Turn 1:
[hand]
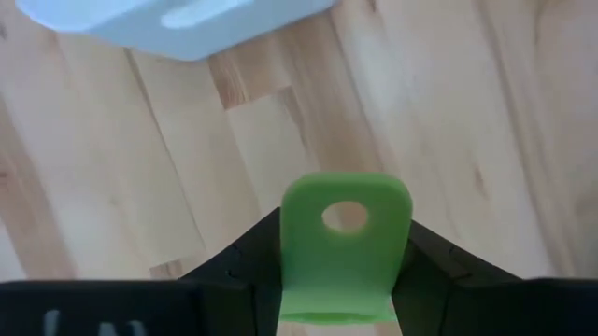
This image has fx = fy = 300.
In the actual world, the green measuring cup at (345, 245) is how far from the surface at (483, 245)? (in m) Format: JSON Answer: {"estimate_m": 0.138}
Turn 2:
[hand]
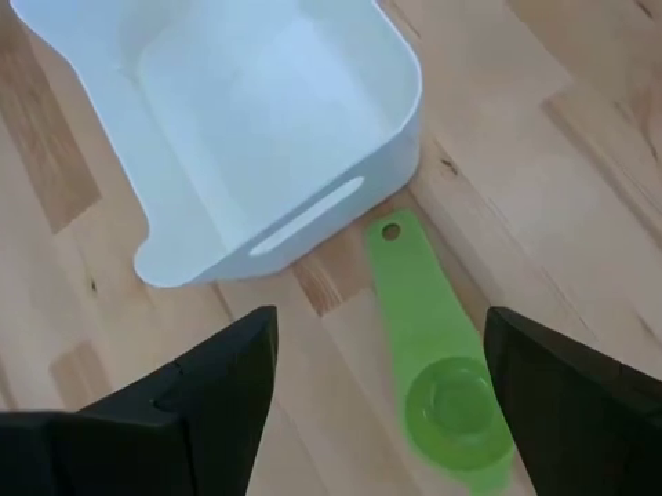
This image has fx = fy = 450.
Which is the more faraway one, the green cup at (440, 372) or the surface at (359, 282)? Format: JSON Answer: {"estimate": "surface at (359, 282)"}
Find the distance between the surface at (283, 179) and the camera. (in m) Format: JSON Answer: {"estimate_m": 0.259}
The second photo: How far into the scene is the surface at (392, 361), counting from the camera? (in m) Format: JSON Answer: {"estimate_m": 0.215}
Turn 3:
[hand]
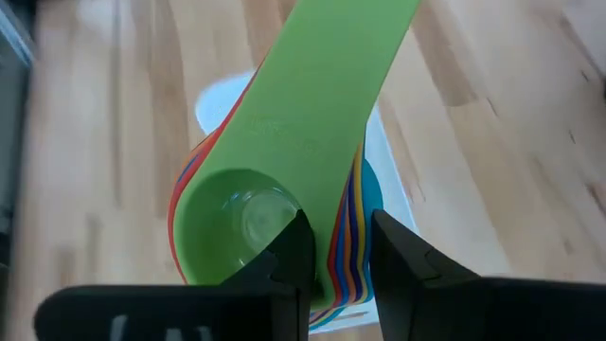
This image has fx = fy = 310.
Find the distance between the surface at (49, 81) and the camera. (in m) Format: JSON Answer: {"estimate_m": 0.450}
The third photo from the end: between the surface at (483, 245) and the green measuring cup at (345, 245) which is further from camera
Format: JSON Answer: {"estimate": "surface at (483, 245)"}
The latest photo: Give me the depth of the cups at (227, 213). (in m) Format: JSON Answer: {"estimate_m": 0.115}
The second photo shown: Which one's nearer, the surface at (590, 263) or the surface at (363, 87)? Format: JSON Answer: {"estimate": "surface at (590, 263)"}
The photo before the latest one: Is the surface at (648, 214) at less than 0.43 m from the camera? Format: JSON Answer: {"estimate": true}
